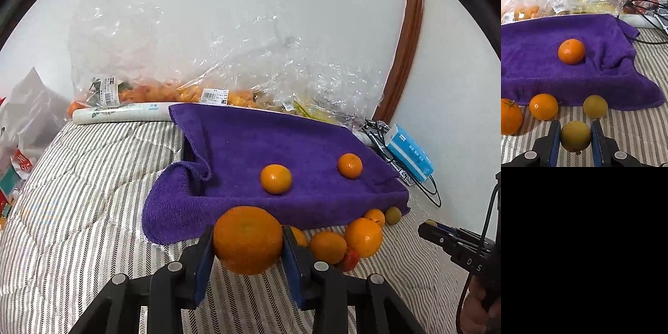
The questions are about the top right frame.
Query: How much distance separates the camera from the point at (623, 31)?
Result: Maybe 29.9 cm.
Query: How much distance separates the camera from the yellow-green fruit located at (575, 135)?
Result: Maybe 10.3 cm.
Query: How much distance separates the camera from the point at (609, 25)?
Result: Maybe 29.7 cm.
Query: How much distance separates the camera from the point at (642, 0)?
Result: Maybe 33.2 cm.
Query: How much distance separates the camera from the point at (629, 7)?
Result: Maybe 33.4 cm.
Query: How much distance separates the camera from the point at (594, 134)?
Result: Maybe 10.2 cm.
